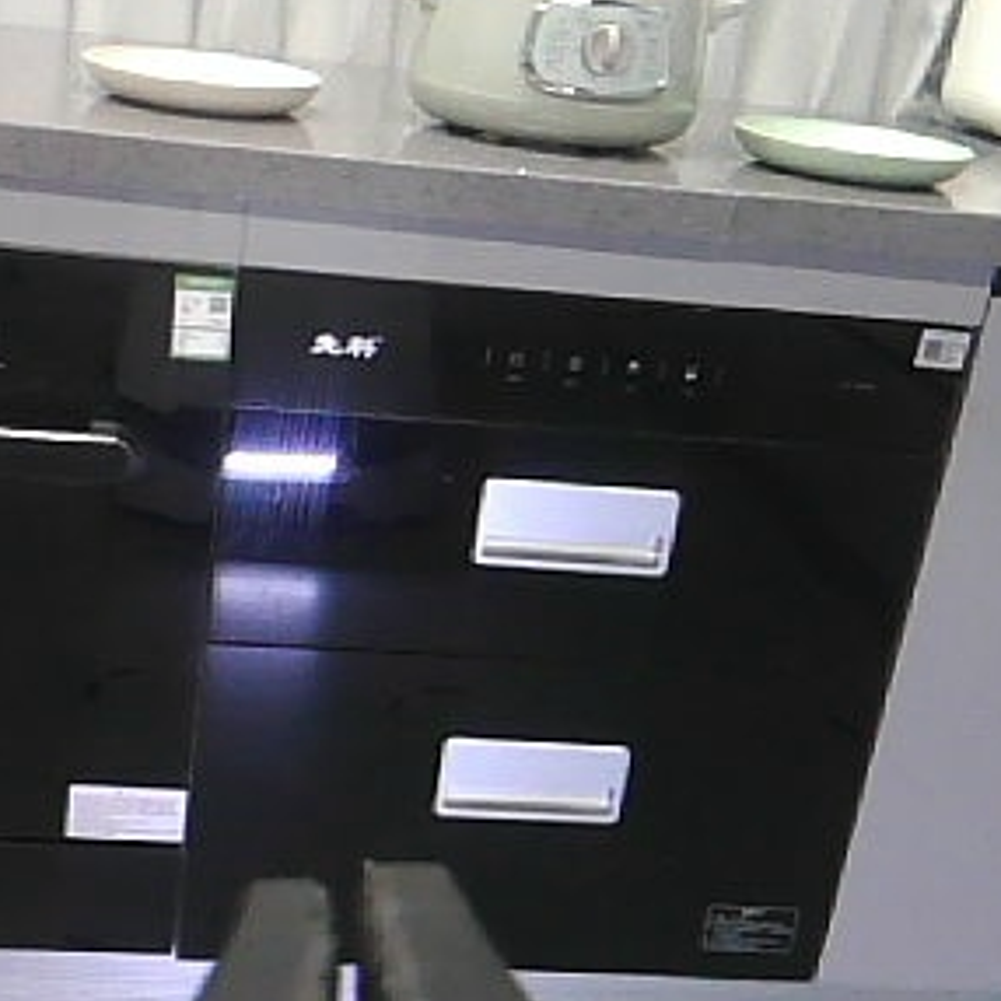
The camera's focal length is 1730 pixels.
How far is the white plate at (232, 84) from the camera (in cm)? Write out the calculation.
Actual size: about 17.9 cm
Edge pixels: (87, 68), (313, 93)
Apparent size = sqrt((313 - 87)^2 + (93 - 68)^2) = 227 px
Depth = focal length * actual size / apparent size = 1730 * 17.9 / 227 = 136.4 cm
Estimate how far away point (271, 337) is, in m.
1.327
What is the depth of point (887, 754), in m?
1.534
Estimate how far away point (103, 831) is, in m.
1.477
